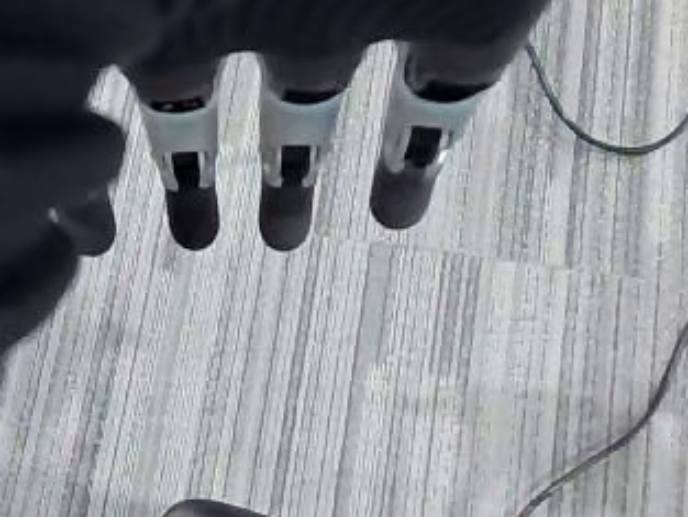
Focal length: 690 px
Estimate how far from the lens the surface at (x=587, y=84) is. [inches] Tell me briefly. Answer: Around 29.6 inches.
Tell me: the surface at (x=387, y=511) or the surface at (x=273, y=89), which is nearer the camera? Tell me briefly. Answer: The surface at (x=273, y=89) is closer to the camera.
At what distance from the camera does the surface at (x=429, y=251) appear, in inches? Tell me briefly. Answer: Roughly 26.7 inches.
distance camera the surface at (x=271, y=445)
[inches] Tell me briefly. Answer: It's 24.0 inches away.
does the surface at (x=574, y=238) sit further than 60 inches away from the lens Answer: no
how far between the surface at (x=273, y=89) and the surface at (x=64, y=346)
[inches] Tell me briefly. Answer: Estimated: 20.1 inches.
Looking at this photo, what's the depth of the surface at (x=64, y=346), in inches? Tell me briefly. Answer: Looks like 23.6 inches.
